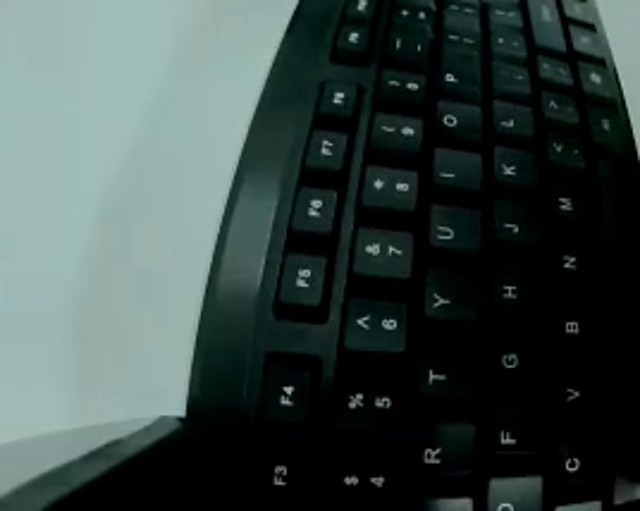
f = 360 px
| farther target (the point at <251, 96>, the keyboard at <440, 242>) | point at <251, 96> |
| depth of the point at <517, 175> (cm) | 10.4 |
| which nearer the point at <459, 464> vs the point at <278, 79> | point at <459, 464> |
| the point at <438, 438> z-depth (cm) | 9.2 |
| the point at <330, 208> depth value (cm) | 11.1 |
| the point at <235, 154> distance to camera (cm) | 14.7 |
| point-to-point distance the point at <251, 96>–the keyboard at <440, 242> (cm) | 10.6 |
